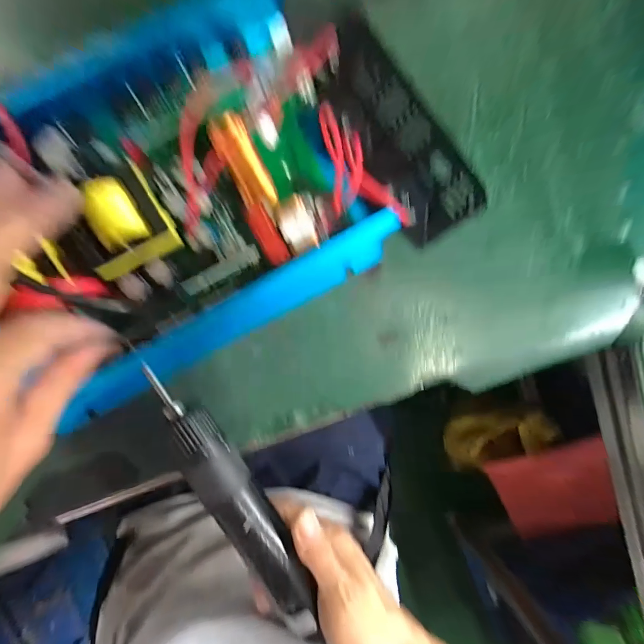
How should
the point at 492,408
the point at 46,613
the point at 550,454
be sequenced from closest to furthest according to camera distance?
1. the point at 46,613
2. the point at 550,454
3. the point at 492,408

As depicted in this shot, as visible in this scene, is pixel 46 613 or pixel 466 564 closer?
pixel 46 613

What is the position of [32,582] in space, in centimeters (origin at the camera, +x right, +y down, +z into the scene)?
(-59.2, 53.6, 65.0)

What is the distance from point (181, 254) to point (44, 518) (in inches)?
8.57

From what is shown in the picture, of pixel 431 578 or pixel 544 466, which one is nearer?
pixel 544 466

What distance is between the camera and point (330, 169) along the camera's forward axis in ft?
0.69

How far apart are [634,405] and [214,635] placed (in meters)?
0.40

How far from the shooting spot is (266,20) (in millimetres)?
198

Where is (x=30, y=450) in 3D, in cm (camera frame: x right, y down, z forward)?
(-13.4, 6.0, 14.9)

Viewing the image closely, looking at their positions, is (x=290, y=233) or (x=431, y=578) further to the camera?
(x=431, y=578)

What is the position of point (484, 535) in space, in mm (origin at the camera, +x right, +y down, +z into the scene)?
(497, 651, 956)

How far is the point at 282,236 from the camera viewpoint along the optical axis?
7.45 inches

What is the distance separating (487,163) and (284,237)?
0.17 m

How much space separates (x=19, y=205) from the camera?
144 mm

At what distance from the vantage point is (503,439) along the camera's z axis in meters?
0.99

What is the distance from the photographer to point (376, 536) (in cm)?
35.7

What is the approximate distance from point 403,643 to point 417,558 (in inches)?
47.61

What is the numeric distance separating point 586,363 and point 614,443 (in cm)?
8.1

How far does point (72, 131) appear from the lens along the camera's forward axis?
191 mm

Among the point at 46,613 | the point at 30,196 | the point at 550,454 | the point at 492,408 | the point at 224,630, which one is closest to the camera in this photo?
the point at 30,196

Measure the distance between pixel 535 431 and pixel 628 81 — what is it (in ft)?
2.76

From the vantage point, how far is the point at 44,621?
0.63 metres

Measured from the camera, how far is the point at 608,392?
0.31m
